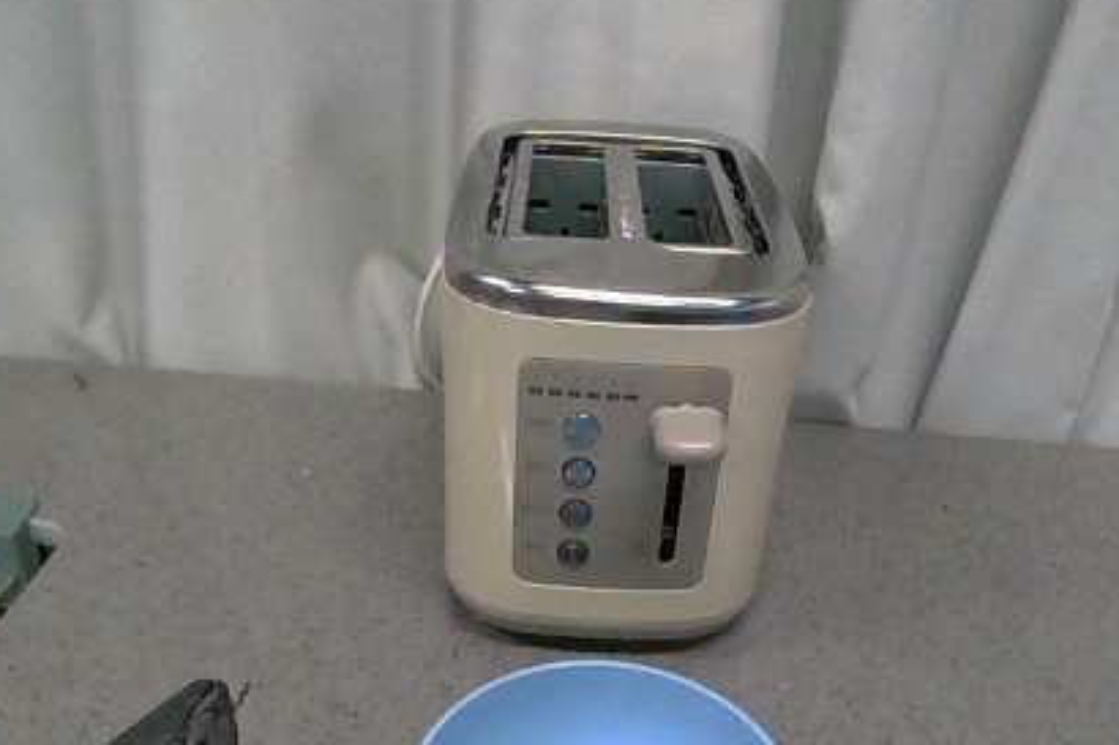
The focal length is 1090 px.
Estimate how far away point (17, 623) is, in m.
0.520
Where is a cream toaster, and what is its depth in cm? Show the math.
Position in the image: (615, 301)
Endpoints: (443, 380), (792, 380)
Size in pixels = 792 - 443 = 349 px
Actual size: about 14.5 cm
Depth = focal length * actual size / size in pixels = 1090 * 14.5 / 349 = 45.3 cm
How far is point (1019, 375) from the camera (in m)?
0.688
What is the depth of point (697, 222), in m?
0.507
